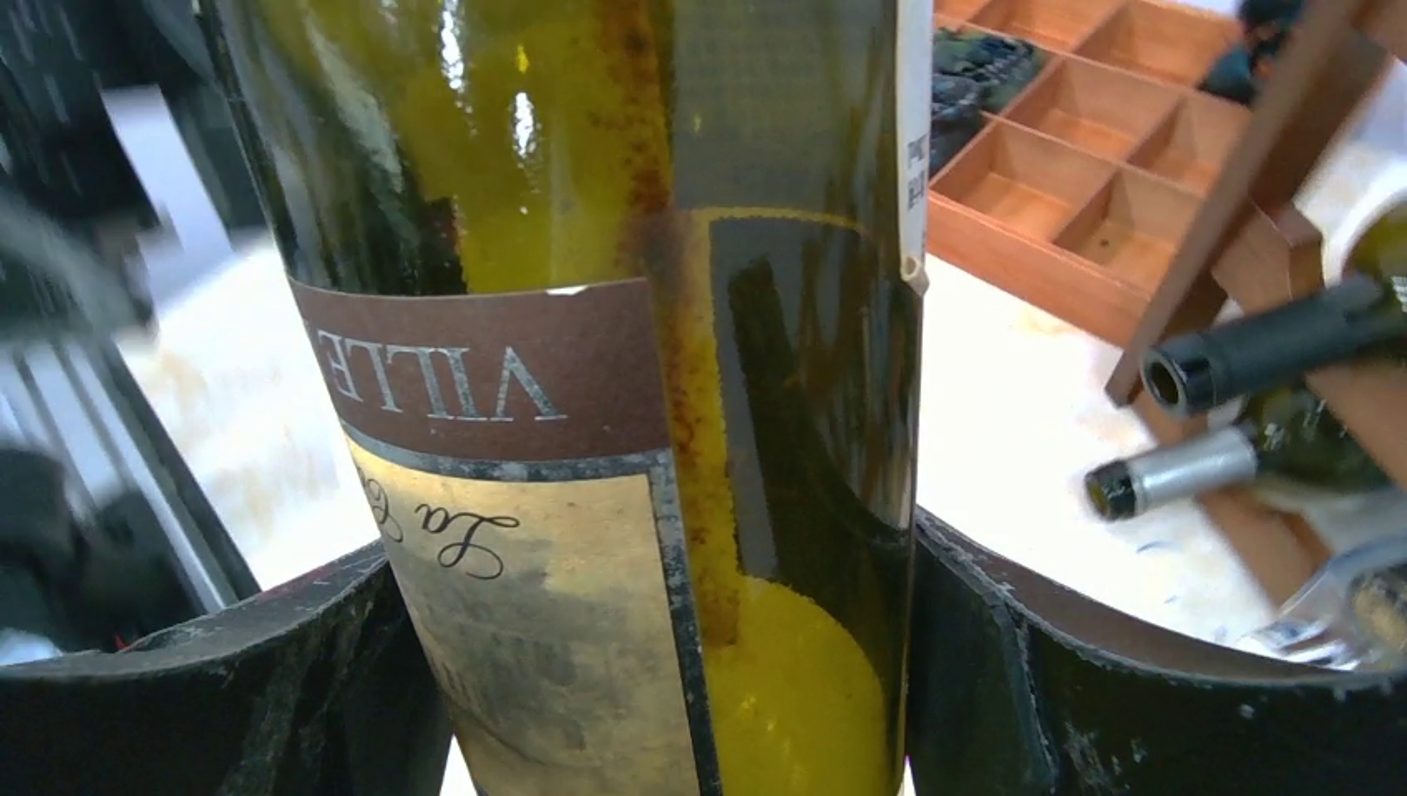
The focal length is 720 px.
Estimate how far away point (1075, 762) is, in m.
0.069
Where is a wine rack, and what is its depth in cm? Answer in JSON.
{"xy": [1248, 252], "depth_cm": 29.1}
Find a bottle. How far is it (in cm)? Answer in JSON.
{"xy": [593, 186], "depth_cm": 5.6}
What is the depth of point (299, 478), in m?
0.489
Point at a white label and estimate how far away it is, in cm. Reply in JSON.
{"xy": [906, 65], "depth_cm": 6.5}
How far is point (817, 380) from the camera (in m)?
0.069
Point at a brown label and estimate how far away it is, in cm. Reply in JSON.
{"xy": [495, 388], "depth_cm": 6.2}
